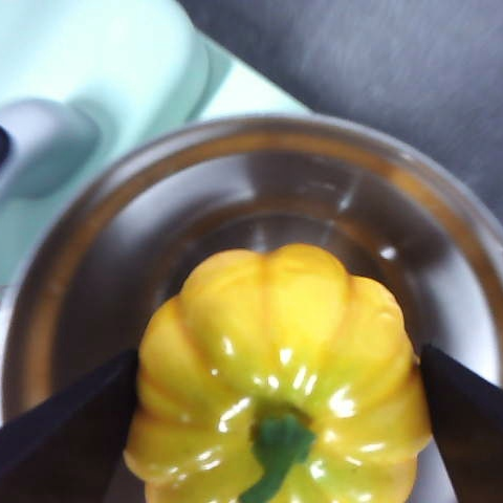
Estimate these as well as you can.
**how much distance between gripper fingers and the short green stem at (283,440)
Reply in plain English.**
From the end effector fingertips to the short green stem at (283,440) it is 1.4 inches.

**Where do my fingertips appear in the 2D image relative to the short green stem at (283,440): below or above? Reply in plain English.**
The fingertips appear above the short green stem at (283,440) in the 2D image.

